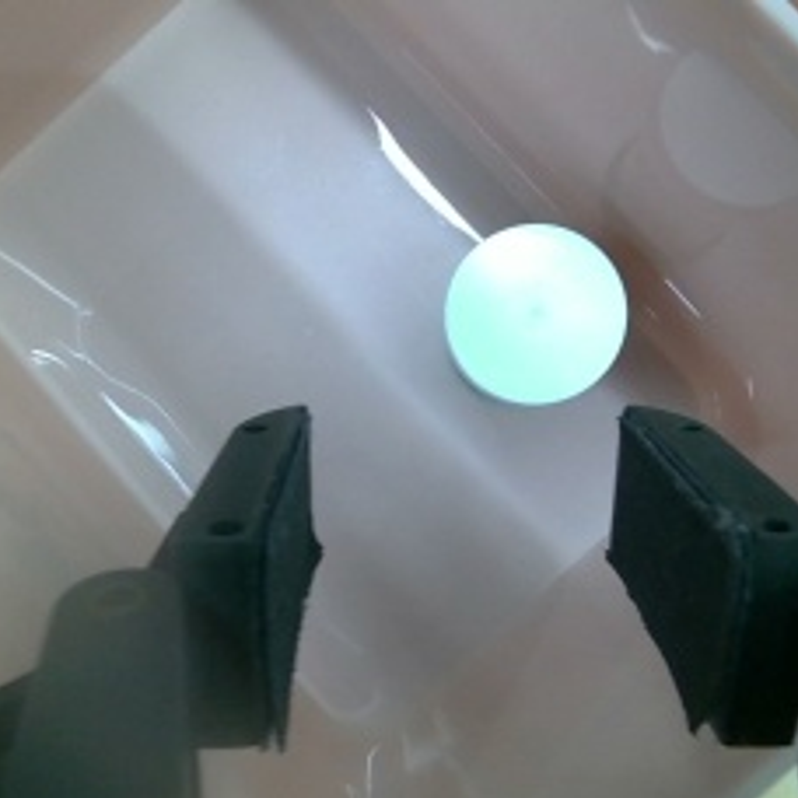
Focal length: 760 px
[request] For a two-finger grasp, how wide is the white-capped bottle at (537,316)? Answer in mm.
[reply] 40 millimeters
